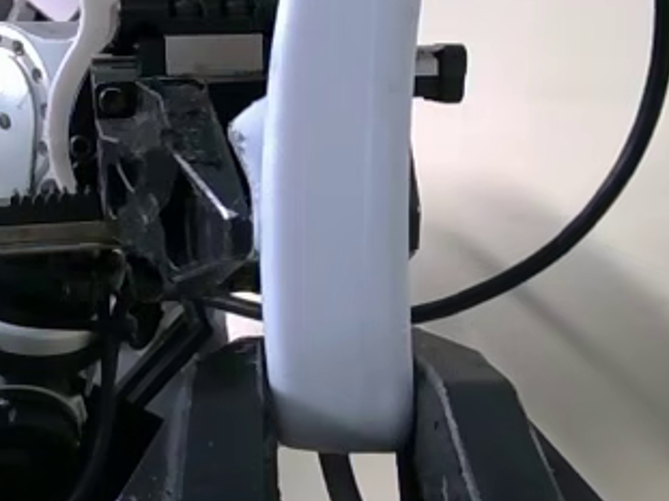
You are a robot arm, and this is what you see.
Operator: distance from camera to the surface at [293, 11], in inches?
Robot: 3.3
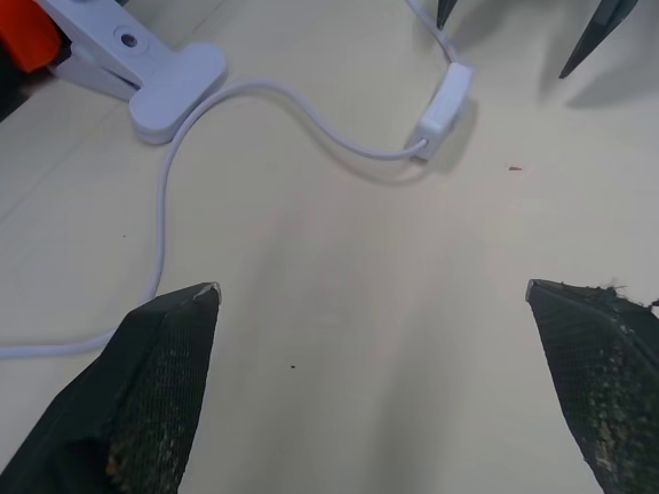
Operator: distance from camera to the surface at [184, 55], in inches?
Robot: 10.8
